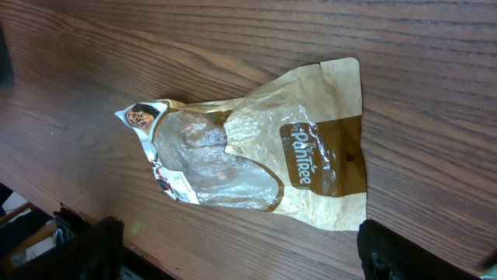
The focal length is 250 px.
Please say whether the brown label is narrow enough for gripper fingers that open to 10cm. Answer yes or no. Yes
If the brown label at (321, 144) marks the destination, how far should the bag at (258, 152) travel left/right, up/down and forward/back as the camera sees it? Right: 5.0cm, up: 0.7cm, back: 1.6cm
